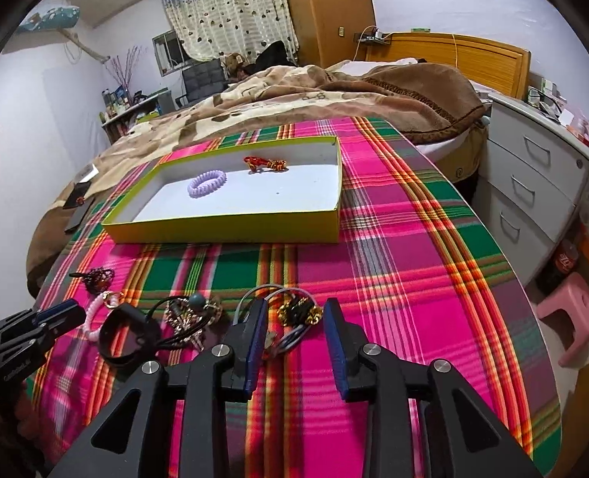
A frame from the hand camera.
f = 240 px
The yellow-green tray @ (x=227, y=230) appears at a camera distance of 19.3 centimeters.
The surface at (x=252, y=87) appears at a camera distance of 116.0 centimeters.
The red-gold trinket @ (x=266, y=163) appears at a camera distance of 28.9 centimeters.
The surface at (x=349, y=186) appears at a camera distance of 24.3 centimeters.
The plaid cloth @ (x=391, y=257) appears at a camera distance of 16.8 centimeters.
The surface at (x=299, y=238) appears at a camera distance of 18.7 centimeters.
